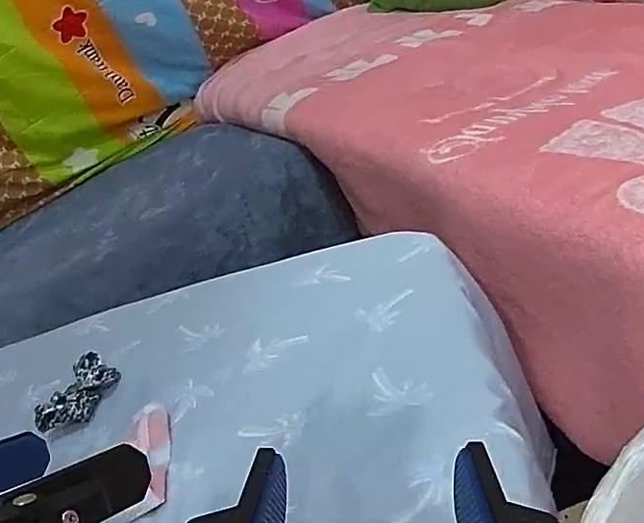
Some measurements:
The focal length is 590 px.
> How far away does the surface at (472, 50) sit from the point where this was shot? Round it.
I'd say 84 cm.
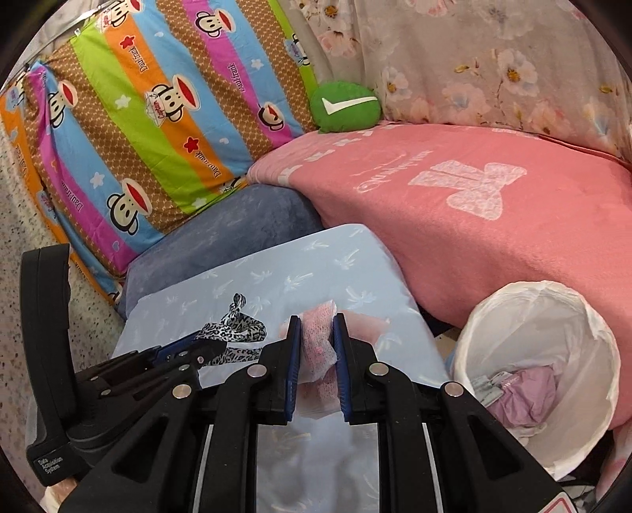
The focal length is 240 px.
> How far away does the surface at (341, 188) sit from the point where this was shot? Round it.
I'd say 57 cm.
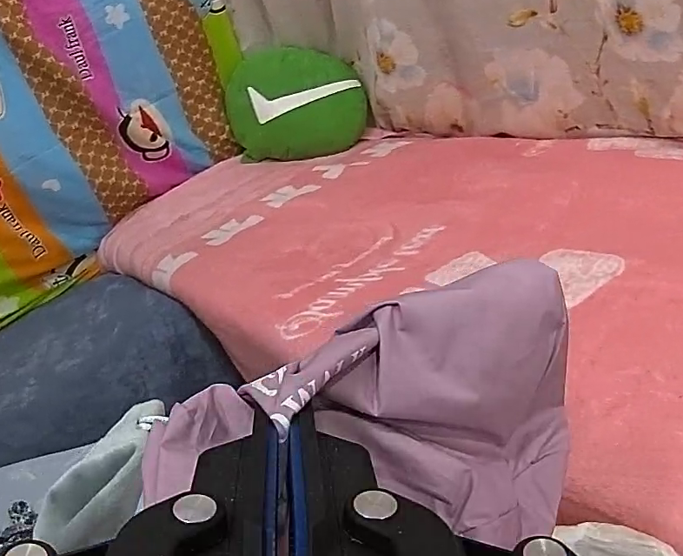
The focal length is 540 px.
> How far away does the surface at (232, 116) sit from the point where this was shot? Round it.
I'd say 131 cm.
